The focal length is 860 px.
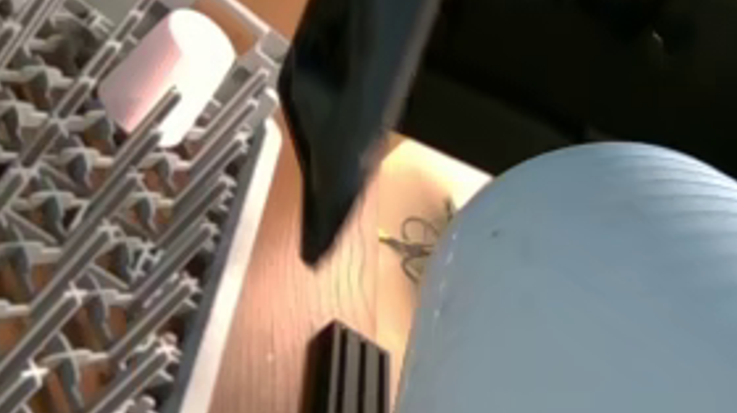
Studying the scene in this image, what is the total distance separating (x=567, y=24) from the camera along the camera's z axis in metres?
0.186

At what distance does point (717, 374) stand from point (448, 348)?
0.030m

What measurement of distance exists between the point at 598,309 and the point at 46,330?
0.401 meters

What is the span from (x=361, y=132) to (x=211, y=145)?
561mm

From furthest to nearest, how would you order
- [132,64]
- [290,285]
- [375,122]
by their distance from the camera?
[290,285] → [132,64] → [375,122]

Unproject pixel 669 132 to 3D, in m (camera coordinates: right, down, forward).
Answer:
(0.068, -0.017, 0.192)

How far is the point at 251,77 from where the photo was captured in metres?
0.725

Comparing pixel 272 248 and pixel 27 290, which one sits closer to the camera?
pixel 27 290

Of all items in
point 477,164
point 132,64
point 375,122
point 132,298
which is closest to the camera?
point 375,122

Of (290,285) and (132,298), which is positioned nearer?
(132,298)

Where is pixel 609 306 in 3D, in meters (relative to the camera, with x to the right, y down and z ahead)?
(0.019, 0.008, 0.067)

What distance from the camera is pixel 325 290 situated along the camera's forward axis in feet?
2.433

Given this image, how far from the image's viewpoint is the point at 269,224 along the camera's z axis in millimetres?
744

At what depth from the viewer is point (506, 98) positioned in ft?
0.646

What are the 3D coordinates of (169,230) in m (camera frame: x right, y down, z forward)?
(-0.139, 0.016, 0.602)

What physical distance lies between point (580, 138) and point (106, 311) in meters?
0.396

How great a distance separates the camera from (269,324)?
2.169 ft

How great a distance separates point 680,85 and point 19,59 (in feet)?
1.769

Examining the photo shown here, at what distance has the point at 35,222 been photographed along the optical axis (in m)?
0.540

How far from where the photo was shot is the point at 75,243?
1.749 feet

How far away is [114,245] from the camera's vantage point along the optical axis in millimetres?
567

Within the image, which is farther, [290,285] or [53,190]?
[290,285]

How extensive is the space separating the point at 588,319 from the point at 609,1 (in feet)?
0.434
